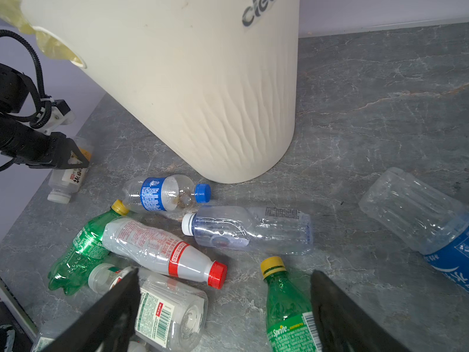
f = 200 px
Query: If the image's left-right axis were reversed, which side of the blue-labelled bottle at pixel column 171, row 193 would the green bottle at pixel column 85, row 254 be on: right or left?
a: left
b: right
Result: b
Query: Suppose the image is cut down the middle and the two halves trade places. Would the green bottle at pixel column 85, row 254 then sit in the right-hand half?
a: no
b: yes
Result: b
